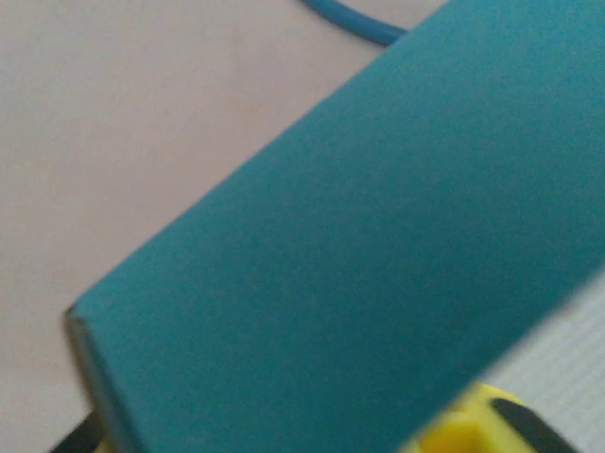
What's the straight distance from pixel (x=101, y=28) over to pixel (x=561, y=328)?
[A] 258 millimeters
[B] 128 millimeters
A
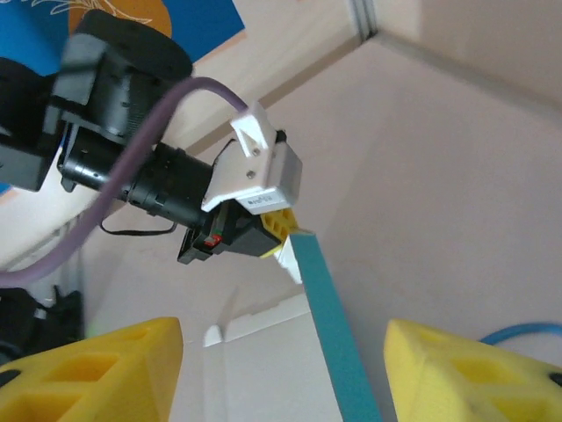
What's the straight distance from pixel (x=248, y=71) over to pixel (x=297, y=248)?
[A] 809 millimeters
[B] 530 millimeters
B
